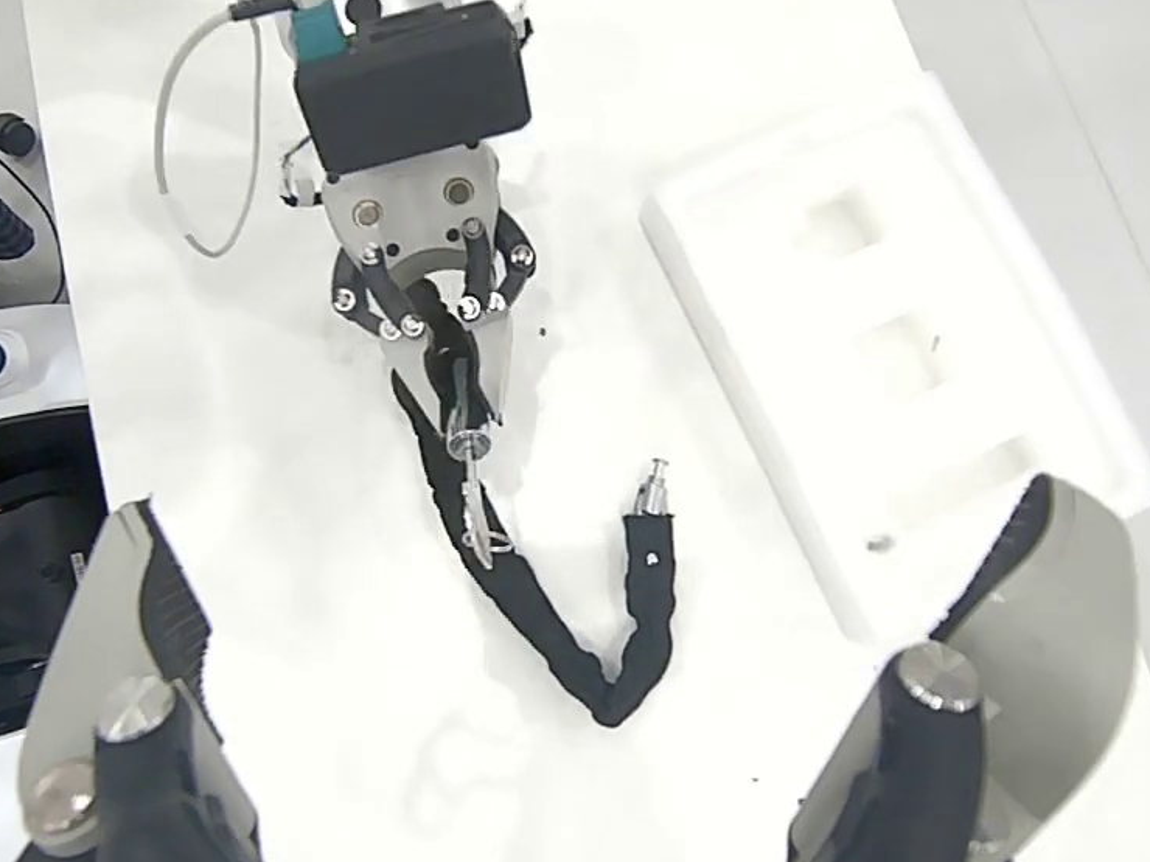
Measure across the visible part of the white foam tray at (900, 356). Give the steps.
Real size ≈ 21.7 cm
Opposite edges: (746, 432), (1050, 275)
Size in pixels = √((1050 - 746)² + (432 - 275)²) = 342 px
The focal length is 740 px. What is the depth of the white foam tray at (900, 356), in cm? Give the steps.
Distance from the camera = focal length · real size / size in pixels = 740 · 21.7 / 342 = 47.0 cm
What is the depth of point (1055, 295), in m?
0.447
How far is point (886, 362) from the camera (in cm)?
44.5
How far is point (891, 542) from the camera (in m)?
0.428
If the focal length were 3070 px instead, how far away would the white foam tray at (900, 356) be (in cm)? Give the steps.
Distance from the camera = focal length · real size / size in pixels = 3070 · 21.7 / 342 = 194.8 cm
